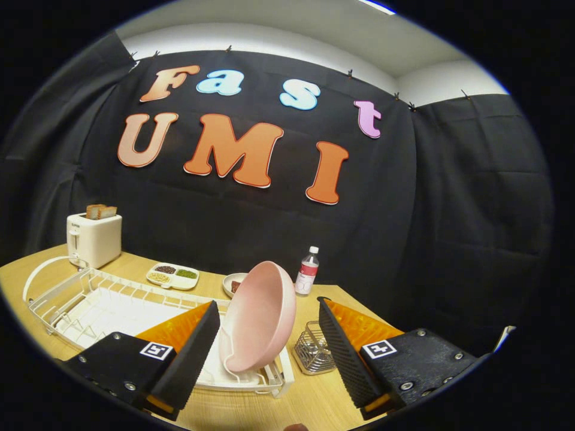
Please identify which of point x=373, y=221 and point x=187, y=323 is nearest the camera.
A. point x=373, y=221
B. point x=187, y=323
B
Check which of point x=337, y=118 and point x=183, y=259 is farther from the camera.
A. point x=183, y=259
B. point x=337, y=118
B
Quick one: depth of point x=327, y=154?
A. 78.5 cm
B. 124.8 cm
A
